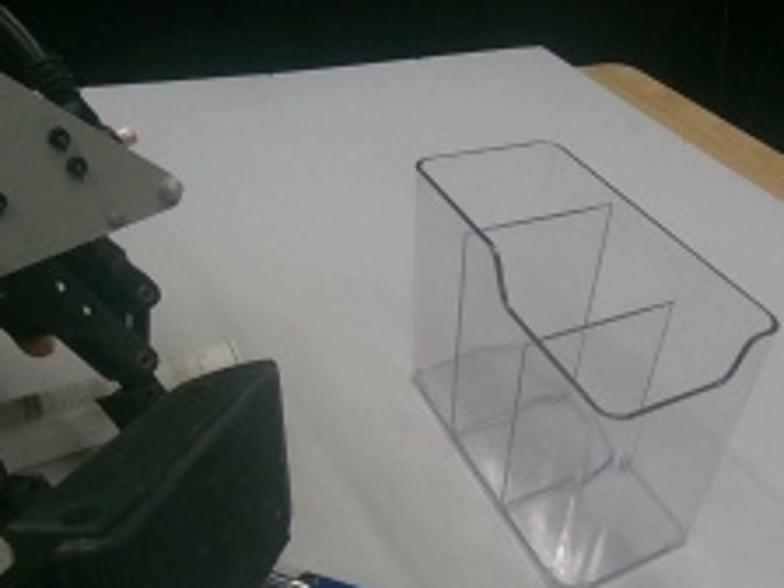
Tell me how wide the organizer is. Best guess: 12.9 cm.
